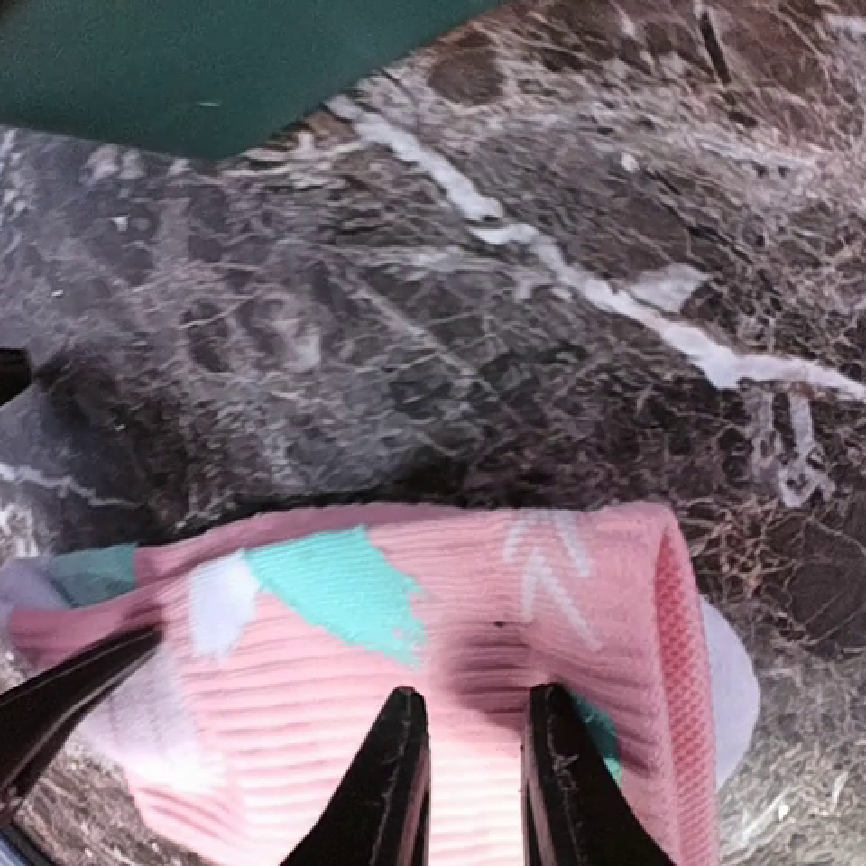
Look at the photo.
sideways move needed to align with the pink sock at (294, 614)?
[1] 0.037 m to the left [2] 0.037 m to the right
1

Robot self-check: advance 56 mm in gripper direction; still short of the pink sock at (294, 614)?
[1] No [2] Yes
1

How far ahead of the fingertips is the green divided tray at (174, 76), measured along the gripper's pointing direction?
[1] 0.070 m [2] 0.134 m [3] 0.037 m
3

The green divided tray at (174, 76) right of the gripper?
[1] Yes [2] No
2

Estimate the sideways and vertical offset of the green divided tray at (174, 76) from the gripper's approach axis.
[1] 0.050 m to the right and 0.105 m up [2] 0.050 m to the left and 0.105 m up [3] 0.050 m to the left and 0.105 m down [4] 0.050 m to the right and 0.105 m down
2

